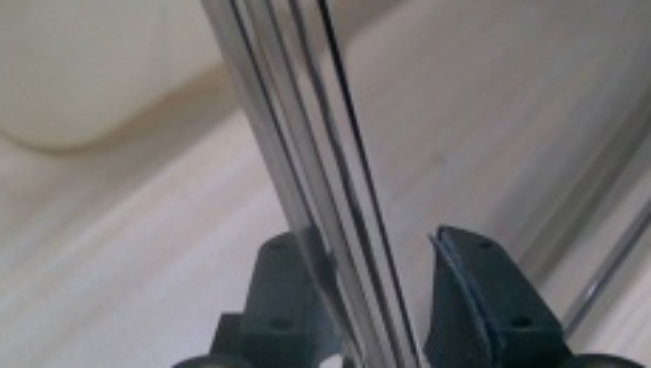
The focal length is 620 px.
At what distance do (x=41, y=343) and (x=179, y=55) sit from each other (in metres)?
0.12

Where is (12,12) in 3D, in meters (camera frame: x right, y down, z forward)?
(-0.086, -0.047, 0.172)

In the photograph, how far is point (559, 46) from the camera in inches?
12.25

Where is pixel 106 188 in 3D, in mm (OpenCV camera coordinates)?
(-80, 2, 222)

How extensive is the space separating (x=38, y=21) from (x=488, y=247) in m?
0.14

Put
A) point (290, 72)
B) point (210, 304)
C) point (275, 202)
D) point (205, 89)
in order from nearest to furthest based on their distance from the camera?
point (290, 72), point (210, 304), point (275, 202), point (205, 89)

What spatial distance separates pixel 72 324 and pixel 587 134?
0.22 m

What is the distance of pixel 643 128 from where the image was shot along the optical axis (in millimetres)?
283

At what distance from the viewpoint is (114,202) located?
0.719 feet

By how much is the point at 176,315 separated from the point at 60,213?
5.7 cm

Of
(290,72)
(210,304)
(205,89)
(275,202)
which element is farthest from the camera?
(205,89)

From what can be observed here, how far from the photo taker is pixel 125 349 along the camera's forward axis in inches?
7.34

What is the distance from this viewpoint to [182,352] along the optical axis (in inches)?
7.43

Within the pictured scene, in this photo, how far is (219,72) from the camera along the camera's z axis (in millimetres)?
266

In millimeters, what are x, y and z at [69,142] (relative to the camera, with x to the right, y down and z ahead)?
(-93, -15, 223)

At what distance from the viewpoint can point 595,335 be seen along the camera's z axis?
0.699 feet

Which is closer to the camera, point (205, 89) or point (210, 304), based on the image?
point (210, 304)

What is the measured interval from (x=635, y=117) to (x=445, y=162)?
10.1 centimetres

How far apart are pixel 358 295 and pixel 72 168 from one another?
6.68 inches

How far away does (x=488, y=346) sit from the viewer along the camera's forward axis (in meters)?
0.08

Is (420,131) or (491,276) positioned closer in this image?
(491,276)

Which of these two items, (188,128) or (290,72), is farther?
(188,128)

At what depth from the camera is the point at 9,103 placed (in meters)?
0.20
